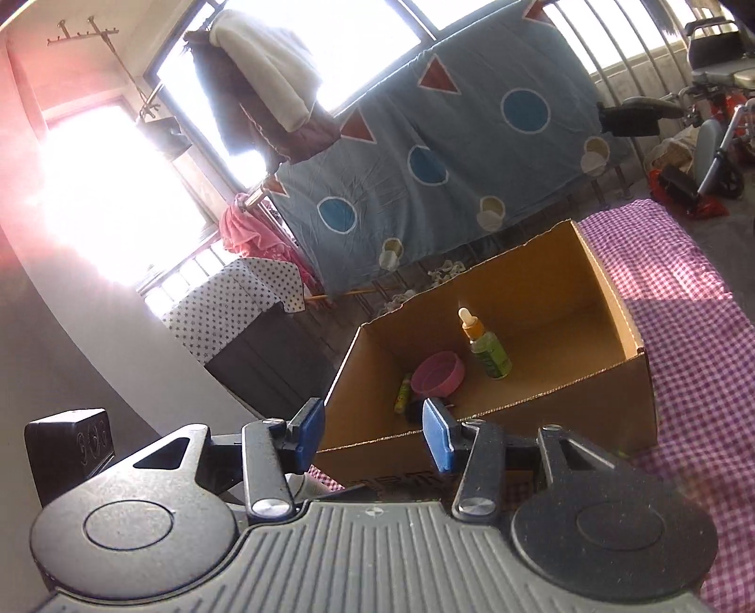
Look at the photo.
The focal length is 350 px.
Q: Suppose the picture is shown in a mirror. Does the cardboard box @ <565, 326> then appear on the right?
A: No
Q: Which side edge of the image is the cardboard box @ <565, 326> close to, right or left?
A: Right
